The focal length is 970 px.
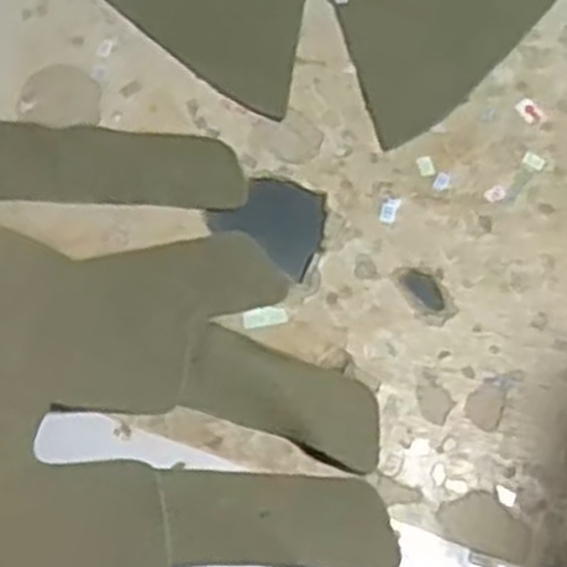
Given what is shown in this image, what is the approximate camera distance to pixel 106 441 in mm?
309

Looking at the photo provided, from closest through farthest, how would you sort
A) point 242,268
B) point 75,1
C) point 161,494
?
1. point 161,494
2. point 242,268
3. point 75,1

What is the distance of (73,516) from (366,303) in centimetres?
12.1

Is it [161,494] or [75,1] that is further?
[75,1]

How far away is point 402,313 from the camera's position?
0.337 metres

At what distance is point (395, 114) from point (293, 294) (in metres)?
0.081

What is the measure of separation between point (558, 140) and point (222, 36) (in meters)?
0.130

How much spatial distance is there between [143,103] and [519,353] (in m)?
0.160

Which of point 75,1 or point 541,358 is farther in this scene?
point 75,1

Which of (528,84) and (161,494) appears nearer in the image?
(161,494)

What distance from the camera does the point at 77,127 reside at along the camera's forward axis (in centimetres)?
34.9

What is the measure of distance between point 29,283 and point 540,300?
17.3 cm

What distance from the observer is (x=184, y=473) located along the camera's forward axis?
0.309 m

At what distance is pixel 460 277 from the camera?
344 mm

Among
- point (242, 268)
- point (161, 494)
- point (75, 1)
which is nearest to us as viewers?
point (161, 494)

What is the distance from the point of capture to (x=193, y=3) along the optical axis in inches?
14.66

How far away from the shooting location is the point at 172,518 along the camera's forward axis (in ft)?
0.993

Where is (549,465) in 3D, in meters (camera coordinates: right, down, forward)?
(0.085, 0.059, 0.322)

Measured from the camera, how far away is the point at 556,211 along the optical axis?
35.4cm

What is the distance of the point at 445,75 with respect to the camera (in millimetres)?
371

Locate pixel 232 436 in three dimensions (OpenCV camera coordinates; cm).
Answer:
(-1.7, 5.0, 31.6)

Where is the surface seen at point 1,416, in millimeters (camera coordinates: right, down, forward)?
(-86, 41, 292)

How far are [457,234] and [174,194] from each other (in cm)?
10.1
